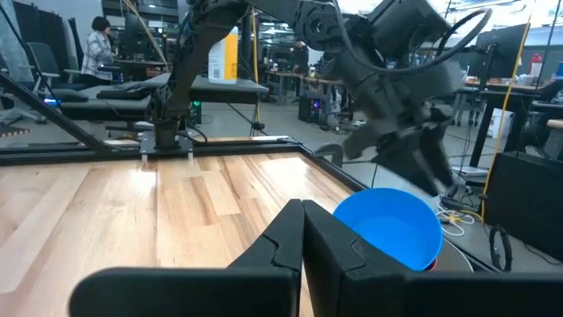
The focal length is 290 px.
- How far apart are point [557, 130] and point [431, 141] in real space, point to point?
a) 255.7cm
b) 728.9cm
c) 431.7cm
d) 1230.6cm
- a) 255.7cm
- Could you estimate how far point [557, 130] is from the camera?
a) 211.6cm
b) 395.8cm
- a) 211.6cm
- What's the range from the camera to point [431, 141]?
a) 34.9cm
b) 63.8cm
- a) 34.9cm
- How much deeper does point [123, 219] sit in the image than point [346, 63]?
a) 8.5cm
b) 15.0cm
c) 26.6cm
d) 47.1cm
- a) 8.5cm
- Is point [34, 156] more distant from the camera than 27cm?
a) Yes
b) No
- a) Yes
